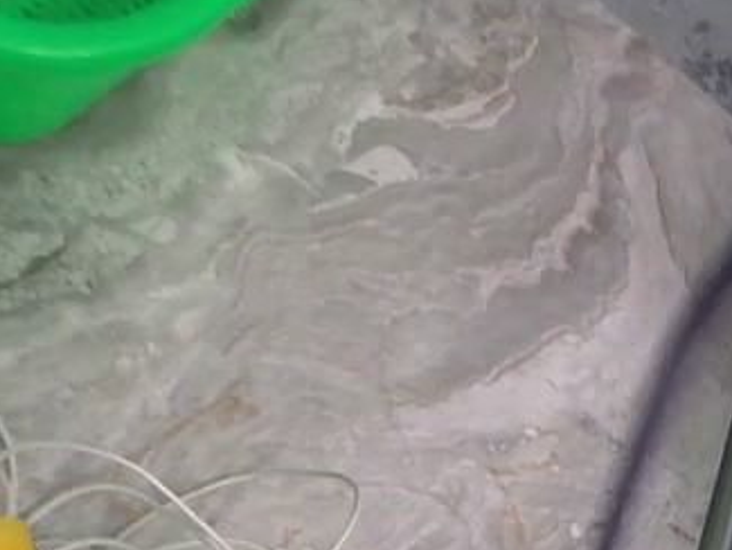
Q: Give me the depth of the spot at pixel 257,138.
A: 36.4 cm
Q: quick q: the spot at pixel 21,542 farther from cam than the spot at pixel 447,449?
A: nope
Q: The spot at pixel 370,104 or the spot at pixel 113,37, which one's closer?
A: the spot at pixel 113,37
Q: Less than 10 cm between the lens and the spot at pixel 255,217?
A: nope
Q: Between the spot at pixel 447,449 and the spot at pixel 336,420, how far is it?
A: 4.5 cm
